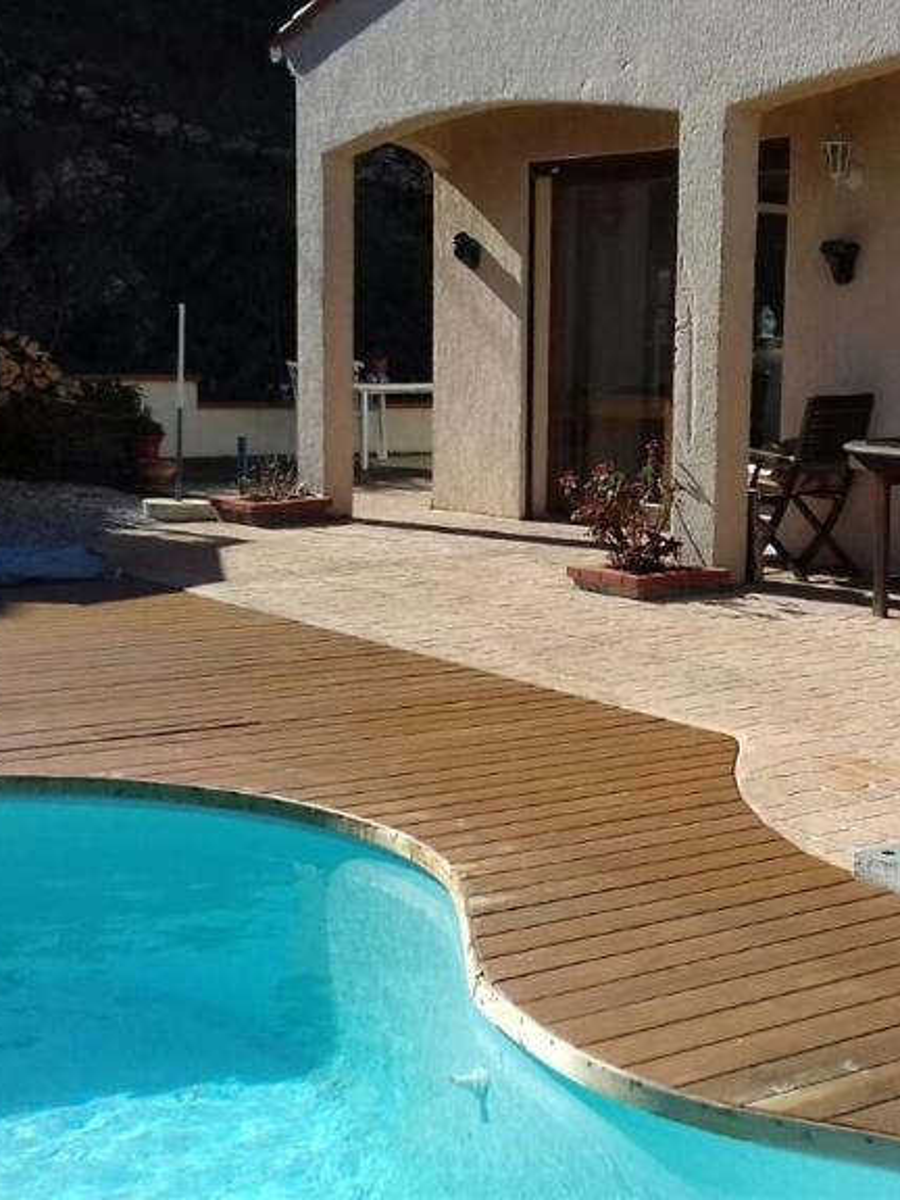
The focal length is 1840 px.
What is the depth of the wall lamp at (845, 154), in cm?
1010.9
